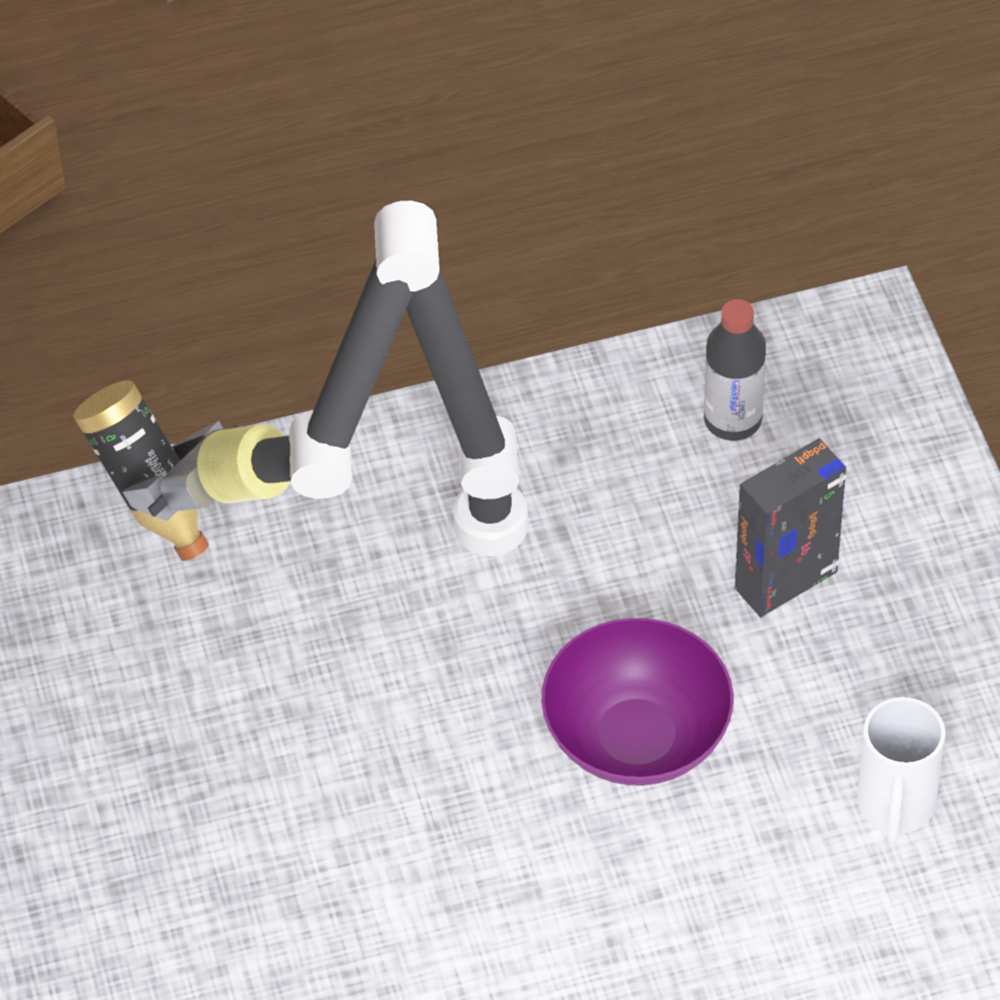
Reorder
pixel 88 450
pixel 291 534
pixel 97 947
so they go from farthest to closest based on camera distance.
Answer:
pixel 88 450
pixel 291 534
pixel 97 947

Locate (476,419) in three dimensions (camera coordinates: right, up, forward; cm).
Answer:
(-2.1, 7.2, 365.1)

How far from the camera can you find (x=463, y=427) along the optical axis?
3.661 m

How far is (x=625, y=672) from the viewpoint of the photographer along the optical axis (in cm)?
370.7

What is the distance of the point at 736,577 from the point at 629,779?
265 mm

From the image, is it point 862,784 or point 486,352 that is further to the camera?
point 486,352

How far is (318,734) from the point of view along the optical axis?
369.3cm

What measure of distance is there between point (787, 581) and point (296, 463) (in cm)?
49.8

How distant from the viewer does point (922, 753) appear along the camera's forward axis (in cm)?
362.1

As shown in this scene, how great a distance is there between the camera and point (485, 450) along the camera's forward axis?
3689 millimetres

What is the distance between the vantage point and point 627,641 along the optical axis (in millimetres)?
3699

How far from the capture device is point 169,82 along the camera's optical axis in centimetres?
527.7

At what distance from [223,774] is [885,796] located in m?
0.595

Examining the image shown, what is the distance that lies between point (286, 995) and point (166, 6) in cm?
212.9

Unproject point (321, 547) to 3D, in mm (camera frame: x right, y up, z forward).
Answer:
(-167, -44, 3813)

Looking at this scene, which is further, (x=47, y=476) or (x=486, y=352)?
(x=486, y=352)

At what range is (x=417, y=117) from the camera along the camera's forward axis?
206.05 inches
